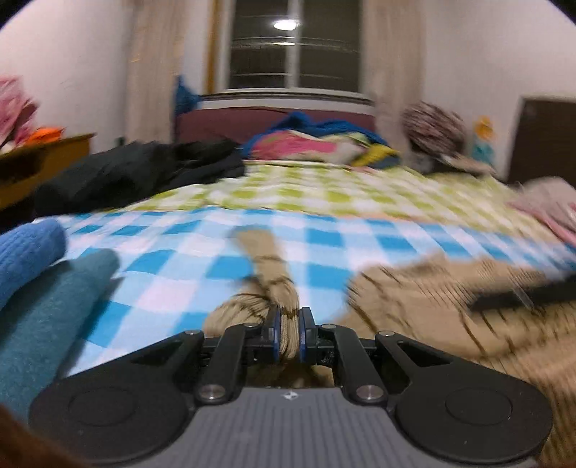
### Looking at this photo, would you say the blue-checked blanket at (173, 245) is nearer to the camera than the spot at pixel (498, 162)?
yes

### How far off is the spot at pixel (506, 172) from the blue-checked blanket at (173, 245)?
about 175.1 centimetres

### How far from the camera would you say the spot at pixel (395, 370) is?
about 7.3 centimetres

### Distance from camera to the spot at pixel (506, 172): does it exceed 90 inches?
no

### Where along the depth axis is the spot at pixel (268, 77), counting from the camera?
about 203.8 centimetres

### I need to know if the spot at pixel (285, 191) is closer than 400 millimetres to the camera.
no

